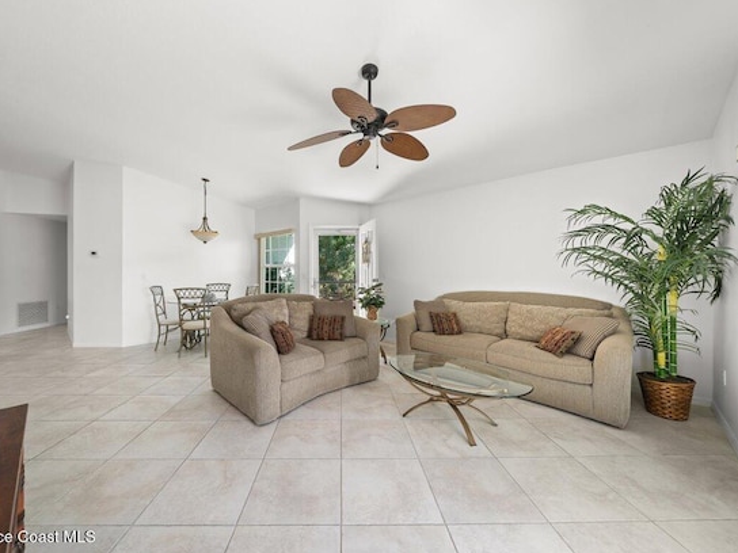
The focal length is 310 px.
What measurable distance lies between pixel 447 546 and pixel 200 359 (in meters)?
3.62

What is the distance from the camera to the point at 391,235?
5.39 meters

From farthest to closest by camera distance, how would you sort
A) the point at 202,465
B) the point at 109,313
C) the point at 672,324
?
the point at 109,313, the point at 672,324, the point at 202,465

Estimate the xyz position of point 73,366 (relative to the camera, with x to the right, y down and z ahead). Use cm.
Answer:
(-357, 108, 342)

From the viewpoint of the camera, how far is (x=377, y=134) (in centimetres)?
227

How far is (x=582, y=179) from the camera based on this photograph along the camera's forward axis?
11.9 ft

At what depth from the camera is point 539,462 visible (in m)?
2.00

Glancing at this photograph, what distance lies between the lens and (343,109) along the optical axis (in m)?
1.91

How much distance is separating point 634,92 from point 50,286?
9.45m

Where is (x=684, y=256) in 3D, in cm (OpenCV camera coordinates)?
(236, -15, 253)

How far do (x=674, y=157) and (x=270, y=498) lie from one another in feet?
14.5

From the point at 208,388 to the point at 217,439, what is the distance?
1.05 m

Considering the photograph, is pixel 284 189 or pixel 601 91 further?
pixel 284 189

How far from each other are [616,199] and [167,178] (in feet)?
20.4

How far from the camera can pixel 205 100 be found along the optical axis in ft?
8.77

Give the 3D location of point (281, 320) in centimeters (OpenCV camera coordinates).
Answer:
(-88, 43, 296)

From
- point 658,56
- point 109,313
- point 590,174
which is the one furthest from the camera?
point 109,313

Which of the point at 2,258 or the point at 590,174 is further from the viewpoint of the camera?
the point at 2,258

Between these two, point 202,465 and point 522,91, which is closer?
point 202,465

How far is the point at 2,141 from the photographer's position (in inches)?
145

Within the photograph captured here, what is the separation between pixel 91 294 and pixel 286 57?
4.65m

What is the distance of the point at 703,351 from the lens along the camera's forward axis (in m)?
3.09

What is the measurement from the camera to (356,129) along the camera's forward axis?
2.24 metres
